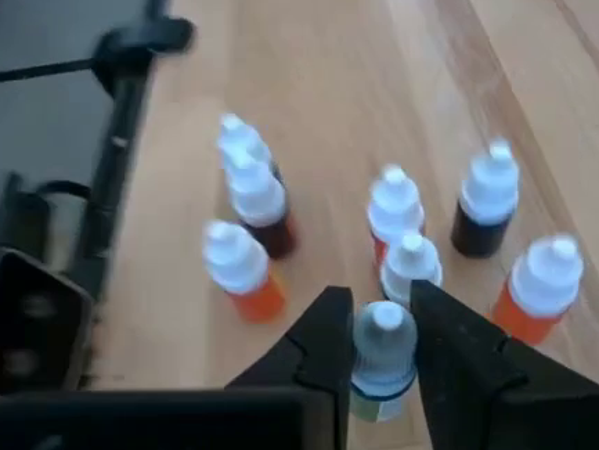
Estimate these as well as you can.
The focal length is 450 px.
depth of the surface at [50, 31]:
1936 mm
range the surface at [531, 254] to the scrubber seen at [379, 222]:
not in this picture
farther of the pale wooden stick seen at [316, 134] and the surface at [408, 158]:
pale wooden stick not visible
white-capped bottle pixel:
[382, 351]
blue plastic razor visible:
no
